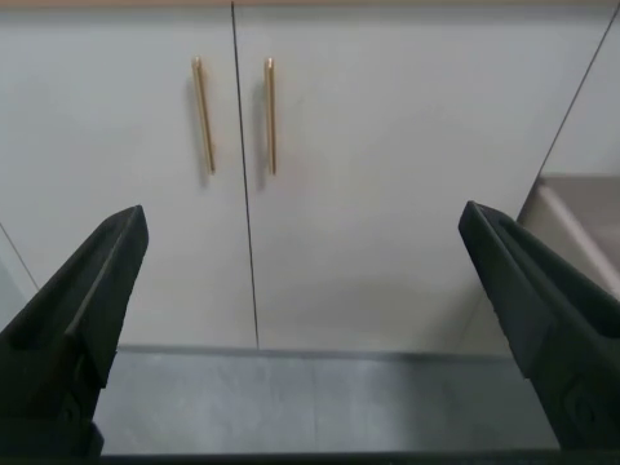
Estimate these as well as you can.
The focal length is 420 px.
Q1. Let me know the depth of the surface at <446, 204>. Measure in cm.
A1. 58.7

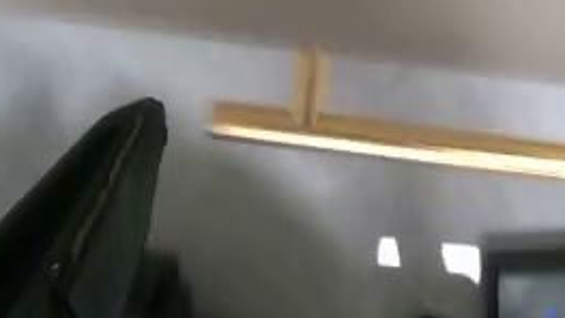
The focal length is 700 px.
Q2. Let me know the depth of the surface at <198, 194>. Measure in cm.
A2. 63.5

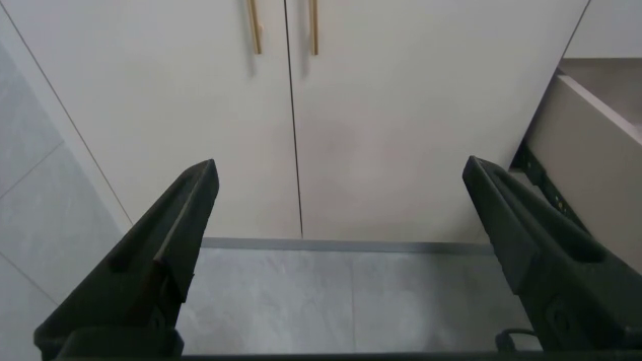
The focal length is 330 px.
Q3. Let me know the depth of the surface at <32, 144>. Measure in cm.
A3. 51.7

